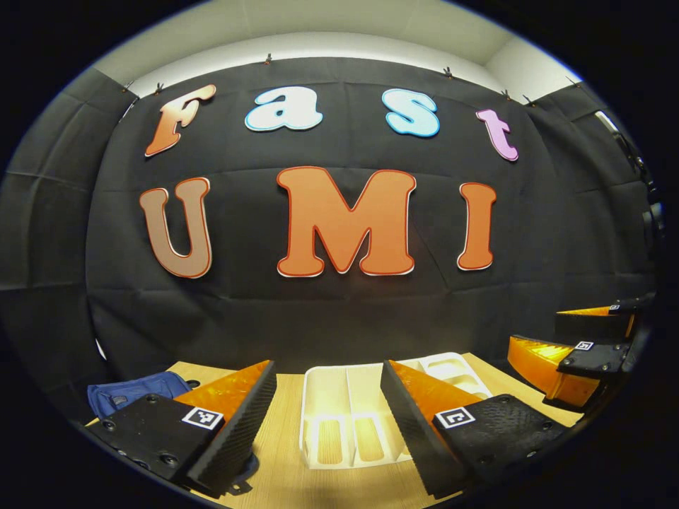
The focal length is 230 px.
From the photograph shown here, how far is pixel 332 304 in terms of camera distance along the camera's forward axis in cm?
59.2

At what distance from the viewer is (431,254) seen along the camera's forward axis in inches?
22.93

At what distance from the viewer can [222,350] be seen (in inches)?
24.05

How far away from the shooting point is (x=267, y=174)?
20.39 inches

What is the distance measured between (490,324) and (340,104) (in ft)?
3.154

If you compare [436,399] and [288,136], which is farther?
[288,136]

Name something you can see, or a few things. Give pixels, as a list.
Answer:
- wooden table [283, 452]

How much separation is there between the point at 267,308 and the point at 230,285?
12.6 centimetres

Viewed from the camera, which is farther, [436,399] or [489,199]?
[489,199]

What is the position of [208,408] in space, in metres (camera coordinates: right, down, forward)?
(-0.057, 0.079, 0.064)

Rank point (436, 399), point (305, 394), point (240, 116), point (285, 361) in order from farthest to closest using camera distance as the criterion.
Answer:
point (285, 361)
point (240, 116)
point (305, 394)
point (436, 399)

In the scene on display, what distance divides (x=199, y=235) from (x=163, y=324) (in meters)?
0.431

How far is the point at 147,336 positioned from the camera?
1.854ft

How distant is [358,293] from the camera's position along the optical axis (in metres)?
0.590

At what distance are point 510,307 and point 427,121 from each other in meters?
0.784

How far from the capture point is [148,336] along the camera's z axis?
1.860 ft

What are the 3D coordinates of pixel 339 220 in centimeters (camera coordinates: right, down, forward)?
(0.1, -9.5, 54.4)

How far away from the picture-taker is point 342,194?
0.544 meters
